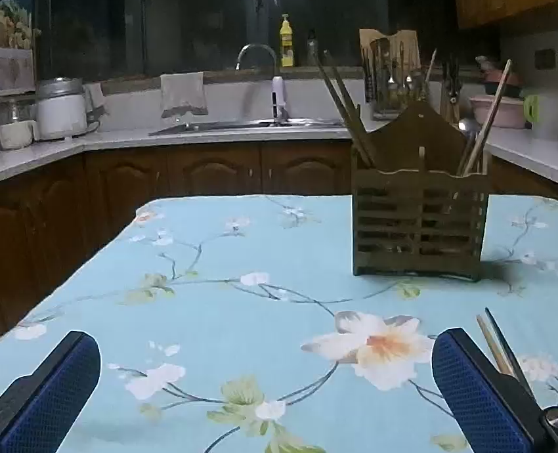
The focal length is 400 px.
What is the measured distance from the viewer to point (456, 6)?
1728 mm

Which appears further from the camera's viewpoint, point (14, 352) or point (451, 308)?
point (451, 308)

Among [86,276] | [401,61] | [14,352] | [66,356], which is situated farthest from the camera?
[401,61]

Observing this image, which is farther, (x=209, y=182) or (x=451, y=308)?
(x=209, y=182)

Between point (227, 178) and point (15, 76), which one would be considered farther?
point (15, 76)

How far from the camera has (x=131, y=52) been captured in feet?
6.642

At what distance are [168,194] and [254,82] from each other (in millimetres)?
754

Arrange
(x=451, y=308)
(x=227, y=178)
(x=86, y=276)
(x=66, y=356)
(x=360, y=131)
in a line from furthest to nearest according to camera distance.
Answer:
(x=227, y=178), (x=86, y=276), (x=360, y=131), (x=451, y=308), (x=66, y=356)

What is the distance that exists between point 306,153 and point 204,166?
374 mm

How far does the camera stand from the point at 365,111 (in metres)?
1.848

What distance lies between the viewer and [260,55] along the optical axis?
1.816 metres

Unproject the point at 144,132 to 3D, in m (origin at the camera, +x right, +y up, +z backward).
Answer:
(-0.590, 0.414, -1.684)

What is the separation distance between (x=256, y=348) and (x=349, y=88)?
1744 millimetres

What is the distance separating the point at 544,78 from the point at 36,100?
2.408 metres

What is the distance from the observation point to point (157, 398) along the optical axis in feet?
0.829

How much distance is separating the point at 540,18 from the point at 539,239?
1.243 metres

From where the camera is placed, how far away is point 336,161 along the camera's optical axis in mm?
1424

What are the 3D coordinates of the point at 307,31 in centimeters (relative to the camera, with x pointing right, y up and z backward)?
(15.3, 99.4, -190.5)

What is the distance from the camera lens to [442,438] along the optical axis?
0.210 metres

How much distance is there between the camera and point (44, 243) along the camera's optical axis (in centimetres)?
123.1

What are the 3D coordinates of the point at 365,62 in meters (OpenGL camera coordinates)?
(0.385, 0.718, -1.656)

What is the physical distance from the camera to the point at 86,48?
2013 mm

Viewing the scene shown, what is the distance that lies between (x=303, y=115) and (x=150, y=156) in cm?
79.1
